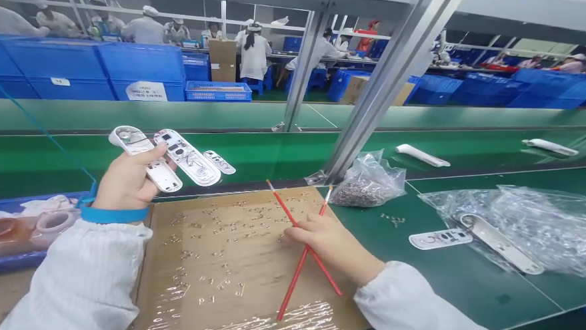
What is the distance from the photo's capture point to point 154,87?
151.6 cm

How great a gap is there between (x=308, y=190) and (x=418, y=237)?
246mm

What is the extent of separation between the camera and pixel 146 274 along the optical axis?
0.946 feet

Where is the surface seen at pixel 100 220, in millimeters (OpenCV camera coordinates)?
(-202, 77, 191)

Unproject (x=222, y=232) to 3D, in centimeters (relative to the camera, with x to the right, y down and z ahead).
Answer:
(-13.1, 16.4, 37.3)

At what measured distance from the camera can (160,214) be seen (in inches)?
14.65

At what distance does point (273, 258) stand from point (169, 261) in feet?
0.55

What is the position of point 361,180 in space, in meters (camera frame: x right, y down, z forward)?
(0.141, 0.044, 0.477)

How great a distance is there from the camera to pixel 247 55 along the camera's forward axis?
3.06 m

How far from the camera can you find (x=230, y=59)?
2567 millimetres

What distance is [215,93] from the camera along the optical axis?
1761 millimetres

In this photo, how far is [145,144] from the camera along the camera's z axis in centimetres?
26.5

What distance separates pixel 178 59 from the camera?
1.48 m

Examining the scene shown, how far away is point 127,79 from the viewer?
1.42 m
